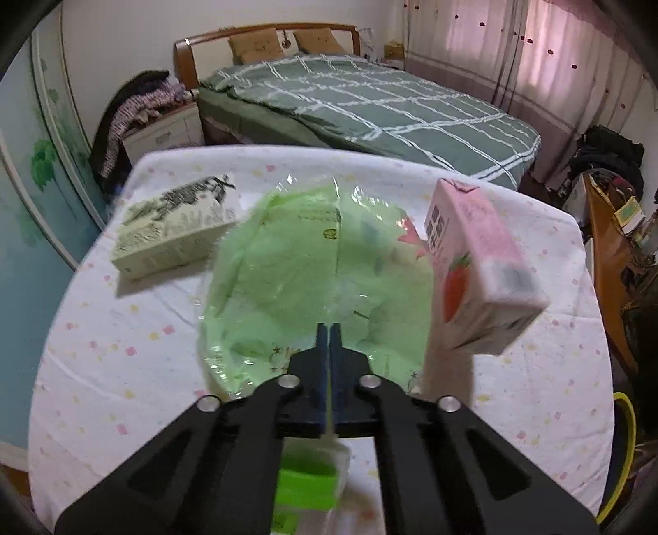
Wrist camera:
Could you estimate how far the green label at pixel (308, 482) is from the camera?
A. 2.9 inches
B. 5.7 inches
A
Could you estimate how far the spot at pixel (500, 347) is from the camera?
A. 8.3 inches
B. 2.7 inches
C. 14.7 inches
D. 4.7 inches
D
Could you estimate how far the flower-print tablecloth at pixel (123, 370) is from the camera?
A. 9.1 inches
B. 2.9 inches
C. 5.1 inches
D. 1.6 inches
C
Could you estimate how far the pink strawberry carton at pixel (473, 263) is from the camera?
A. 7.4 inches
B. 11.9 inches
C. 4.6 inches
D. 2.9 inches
C
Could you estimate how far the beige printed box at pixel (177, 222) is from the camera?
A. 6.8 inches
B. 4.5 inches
A
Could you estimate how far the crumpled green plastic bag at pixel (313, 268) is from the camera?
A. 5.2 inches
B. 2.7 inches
A
